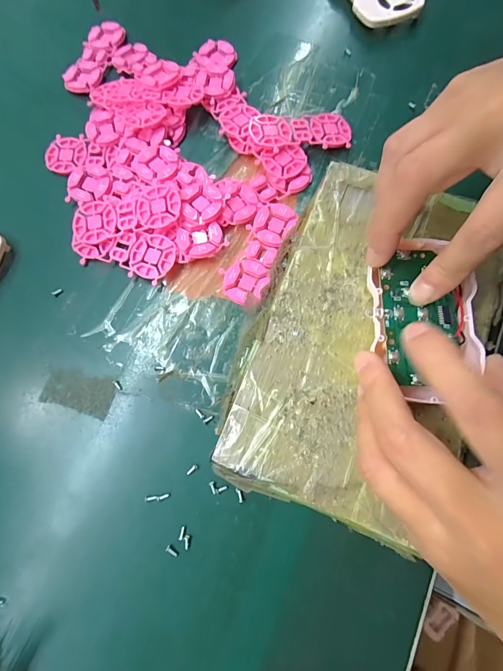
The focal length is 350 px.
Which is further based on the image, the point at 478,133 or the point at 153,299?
the point at 153,299

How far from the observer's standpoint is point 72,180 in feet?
0.815

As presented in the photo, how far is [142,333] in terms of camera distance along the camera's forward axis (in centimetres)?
22.7

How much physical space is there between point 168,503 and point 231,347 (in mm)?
98

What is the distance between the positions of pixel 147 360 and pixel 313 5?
33.9cm

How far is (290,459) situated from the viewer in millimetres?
182

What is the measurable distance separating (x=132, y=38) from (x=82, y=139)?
16.3 centimetres

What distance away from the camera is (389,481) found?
14.2cm

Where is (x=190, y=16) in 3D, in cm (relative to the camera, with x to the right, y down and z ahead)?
(-5.7, -29.6, 32.5)

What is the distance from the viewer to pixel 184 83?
0.266m

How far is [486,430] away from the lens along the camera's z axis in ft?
0.396

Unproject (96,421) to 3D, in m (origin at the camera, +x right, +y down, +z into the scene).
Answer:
(-0.094, 0.052, 0.213)

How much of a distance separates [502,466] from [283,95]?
0.290 meters

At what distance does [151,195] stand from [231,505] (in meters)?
0.203

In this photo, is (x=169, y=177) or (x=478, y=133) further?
(x=169, y=177)

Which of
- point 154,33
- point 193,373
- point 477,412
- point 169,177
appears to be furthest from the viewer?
point 154,33

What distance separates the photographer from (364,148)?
26.2cm

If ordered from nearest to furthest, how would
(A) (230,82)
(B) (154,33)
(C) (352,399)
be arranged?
(C) (352,399) < (A) (230,82) < (B) (154,33)

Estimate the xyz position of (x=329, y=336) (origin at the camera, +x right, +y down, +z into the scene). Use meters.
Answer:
(0.045, 0.001, 0.198)

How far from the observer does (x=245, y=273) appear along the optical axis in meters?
0.233

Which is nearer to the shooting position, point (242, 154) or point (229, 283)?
point (229, 283)

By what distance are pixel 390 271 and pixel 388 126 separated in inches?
5.75

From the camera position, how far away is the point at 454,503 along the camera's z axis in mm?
126
